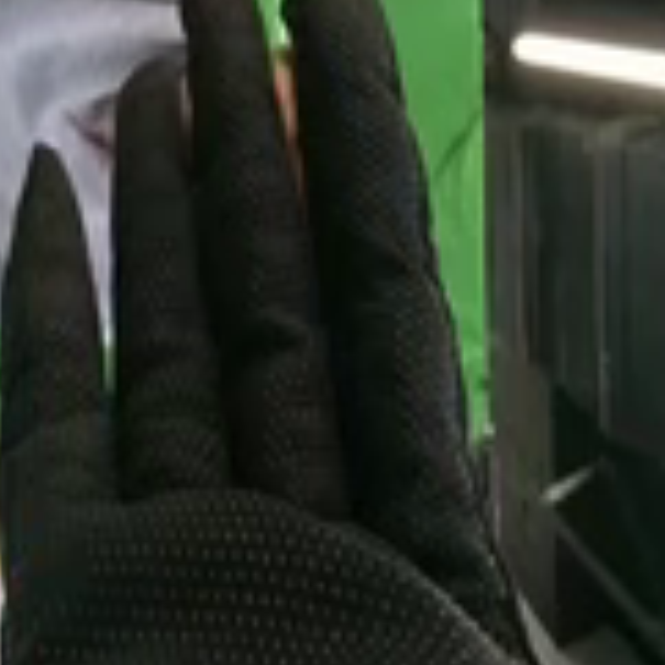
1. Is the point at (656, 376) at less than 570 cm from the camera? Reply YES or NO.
YES.
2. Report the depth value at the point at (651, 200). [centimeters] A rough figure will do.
217 cm or so.
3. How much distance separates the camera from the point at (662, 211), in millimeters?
It's roughly 2142 mm from the lens.
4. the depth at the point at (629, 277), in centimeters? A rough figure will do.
The camera is 229 cm from the point at (629, 277).
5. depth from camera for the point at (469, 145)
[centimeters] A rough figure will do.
Maybe 152 cm.
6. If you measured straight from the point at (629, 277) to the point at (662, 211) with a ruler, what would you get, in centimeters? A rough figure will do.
19 cm or so.
